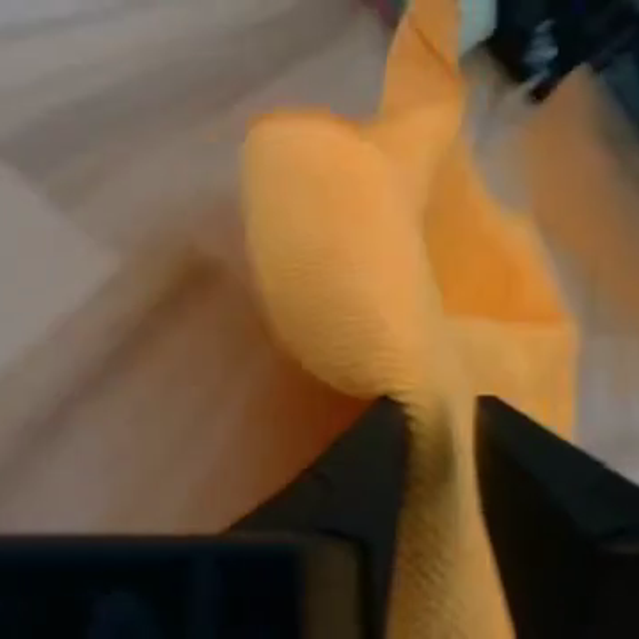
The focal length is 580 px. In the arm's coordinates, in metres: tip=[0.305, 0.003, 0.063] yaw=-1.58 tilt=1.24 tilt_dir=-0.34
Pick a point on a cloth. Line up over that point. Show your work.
Cloth: pixel (361, 276)
Spot straight below the gripper: (444, 425)
Offset right in the picture ≈ -0.022 m
Offset up in the picture ≈ 0.026 m
Picture right, in the arm's axes = (cos(yaw), sin(yaw)) = (cos(-1.58), sin(-1.58)) = (-0.009, -1.000)
Picture up, in the arm's axes = (-sin(yaw), cos(yaw)) = (1.000, -0.009)
Move = offset right · picture right + offset up · picture up = -0.022 · (-0.009, -1.000) + 0.026 · (1.000, -0.009) = (0.026, 0.022) m
Goal = tip + move = (0.305, 0.003) + (0.026, 0.022) = (0.331, 0.025) m
Distance to move = √(0.026² + 0.022²) = 0.034 m
Lined up to begin with (within 0.02 m)? 0.034 ≥ 0.02, so no
